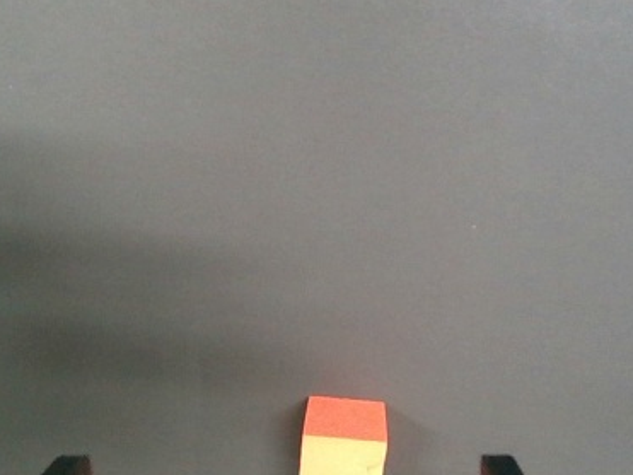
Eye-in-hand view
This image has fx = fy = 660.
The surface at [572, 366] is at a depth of 503 millimetres.
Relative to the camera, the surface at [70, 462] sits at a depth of 148 millimetres.
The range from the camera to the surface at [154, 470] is 546 millimetres.
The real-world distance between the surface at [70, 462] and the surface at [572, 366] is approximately 437 millimetres.
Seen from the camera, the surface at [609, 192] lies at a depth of 472 millimetres.
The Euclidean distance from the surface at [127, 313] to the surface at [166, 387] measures 67 millimetres.
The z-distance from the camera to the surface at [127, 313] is 516 millimetres.
